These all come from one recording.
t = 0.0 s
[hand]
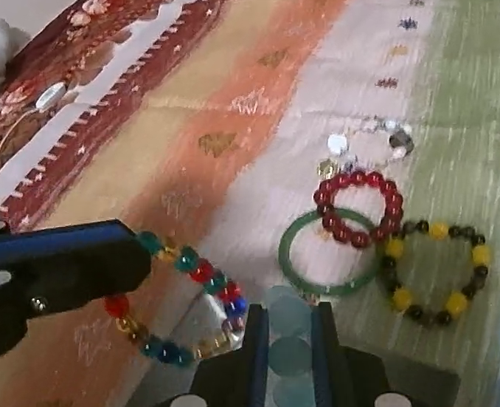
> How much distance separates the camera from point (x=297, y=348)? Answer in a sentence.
I'd say 11.6 centimetres.
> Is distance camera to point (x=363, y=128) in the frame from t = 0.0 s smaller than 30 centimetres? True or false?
false
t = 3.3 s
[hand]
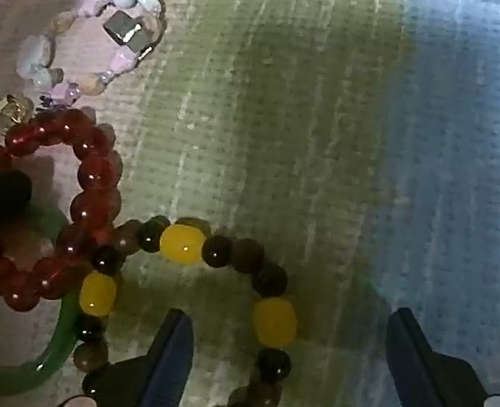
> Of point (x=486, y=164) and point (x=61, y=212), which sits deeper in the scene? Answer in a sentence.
Point (x=61, y=212) is the more distant one.
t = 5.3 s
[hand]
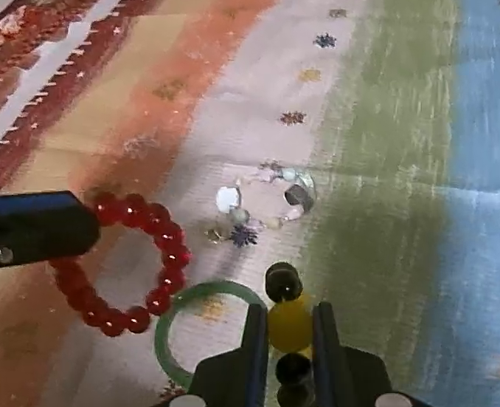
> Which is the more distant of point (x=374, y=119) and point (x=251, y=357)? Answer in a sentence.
Point (x=374, y=119) sits farther back.
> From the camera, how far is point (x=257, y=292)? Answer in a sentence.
It's roughly 28.9 centimetres from the lens.
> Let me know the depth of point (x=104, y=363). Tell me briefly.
Looks like 27.7 centimetres.
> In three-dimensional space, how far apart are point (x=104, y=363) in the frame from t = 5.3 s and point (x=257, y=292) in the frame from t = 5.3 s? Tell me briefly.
roughly 11.3 centimetres
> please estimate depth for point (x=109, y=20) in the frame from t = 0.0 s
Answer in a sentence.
The depth is 71.5 centimetres.
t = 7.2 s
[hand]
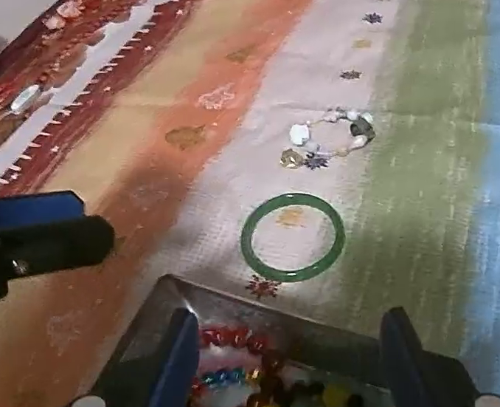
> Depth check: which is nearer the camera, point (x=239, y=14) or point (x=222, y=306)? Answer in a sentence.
The closer one is point (x=222, y=306).
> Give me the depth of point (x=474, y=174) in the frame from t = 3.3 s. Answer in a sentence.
I'd estimate 12.5 centimetres.
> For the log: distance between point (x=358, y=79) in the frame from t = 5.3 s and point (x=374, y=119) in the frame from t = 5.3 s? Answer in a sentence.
The distance is about 5.6 centimetres.
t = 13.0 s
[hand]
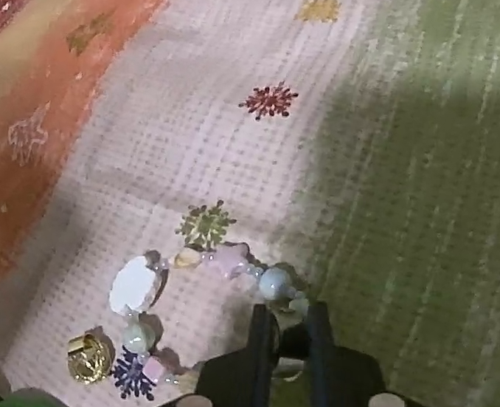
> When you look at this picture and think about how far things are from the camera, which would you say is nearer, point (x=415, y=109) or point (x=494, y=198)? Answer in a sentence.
Point (x=494, y=198) sits closer.
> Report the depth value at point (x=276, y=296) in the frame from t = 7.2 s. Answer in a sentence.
It's roughly 29.9 centimetres from the lens.
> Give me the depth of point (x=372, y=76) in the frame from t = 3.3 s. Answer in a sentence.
It's roughly 14.2 centimetres from the lens.
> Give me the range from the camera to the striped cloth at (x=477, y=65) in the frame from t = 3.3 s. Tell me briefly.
Approximately 13.4 centimetres.
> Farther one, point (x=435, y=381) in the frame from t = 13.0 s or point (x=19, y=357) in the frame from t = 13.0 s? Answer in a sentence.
Point (x=19, y=357) in the frame from t = 13.0 s lies farther out.
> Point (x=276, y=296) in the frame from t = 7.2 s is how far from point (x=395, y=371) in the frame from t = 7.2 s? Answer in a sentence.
The distance is about 20.0 centimetres.
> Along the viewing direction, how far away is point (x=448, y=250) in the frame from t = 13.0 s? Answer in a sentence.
Its depth is about 13.7 centimetres.
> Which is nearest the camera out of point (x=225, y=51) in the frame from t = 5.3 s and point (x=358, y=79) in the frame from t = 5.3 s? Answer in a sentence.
I'd say point (x=358, y=79) in the frame from t = 5.3 s.
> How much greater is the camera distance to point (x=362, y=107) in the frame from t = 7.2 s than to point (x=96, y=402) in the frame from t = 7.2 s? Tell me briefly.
Around 31.5 centimetres deeper.
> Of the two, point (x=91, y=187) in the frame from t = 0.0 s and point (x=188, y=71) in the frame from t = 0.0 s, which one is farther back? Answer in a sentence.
My answer is point (x=188, y=71) in the frame from t = 0.0 s.
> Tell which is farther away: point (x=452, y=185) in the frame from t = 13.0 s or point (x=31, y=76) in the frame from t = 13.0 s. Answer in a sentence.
Point (x=31, y=76) in the frame from t = 13.0 s is the more distant one.
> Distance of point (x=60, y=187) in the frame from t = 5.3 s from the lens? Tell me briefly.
Depth: 39.9 centimetres.
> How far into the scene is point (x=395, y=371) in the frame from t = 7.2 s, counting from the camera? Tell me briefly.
Maybe 10.1 centimetres.
